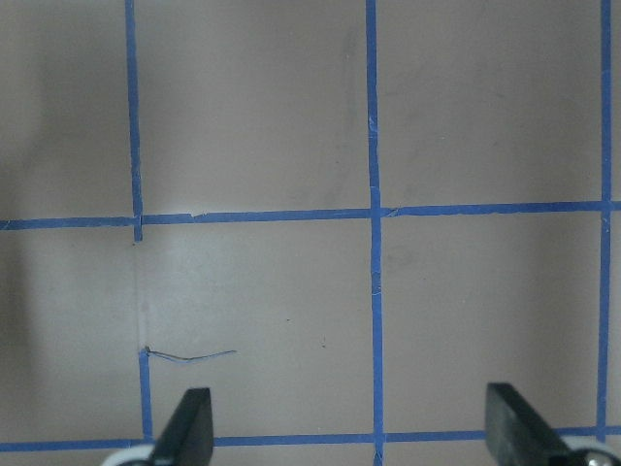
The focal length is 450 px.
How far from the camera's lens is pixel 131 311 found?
471 millimetres

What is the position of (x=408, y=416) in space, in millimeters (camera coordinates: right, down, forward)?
(104, 200, 490)

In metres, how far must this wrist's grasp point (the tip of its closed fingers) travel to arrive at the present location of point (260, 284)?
0.322

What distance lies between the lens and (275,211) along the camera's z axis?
1.545ft

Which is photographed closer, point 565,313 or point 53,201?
point 53,201

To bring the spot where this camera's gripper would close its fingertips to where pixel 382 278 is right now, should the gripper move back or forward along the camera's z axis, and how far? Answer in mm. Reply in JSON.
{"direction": "forward", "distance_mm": 320}

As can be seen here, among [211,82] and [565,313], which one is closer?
[211,82]

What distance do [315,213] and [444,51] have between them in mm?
214

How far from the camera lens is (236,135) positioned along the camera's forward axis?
1.524ft

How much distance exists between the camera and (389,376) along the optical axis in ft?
1.597

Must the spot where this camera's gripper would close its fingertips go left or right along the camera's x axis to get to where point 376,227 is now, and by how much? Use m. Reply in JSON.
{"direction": "right", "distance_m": 0.056}

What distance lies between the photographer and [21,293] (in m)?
0.465

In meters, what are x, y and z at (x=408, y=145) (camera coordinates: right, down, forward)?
(0.100, -0.092, 0.472)

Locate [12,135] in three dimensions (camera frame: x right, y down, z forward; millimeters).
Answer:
(-304, -99, 455)

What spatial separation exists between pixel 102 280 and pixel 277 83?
0.890 feet

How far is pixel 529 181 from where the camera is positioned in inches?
18.90

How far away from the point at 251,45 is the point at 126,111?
14.4 centimetres

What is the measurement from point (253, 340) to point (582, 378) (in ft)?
1.193

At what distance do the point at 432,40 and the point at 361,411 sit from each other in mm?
399

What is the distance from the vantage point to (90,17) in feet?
1.481

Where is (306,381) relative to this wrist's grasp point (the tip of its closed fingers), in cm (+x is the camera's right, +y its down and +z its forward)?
(-1.9, 10.1, 32.3)

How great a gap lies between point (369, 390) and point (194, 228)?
0.254 m

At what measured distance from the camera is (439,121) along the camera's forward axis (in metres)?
0.472

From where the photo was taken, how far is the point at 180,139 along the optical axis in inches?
18.20
